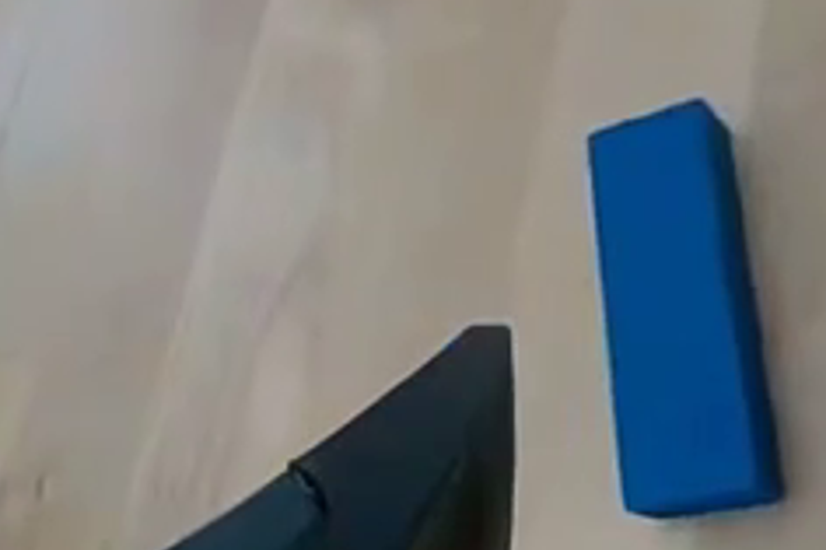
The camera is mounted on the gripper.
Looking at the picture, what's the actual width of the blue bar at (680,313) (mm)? 26 millimetres.
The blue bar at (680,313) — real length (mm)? 73 millimetres.
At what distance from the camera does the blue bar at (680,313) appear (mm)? 195 millimetres.
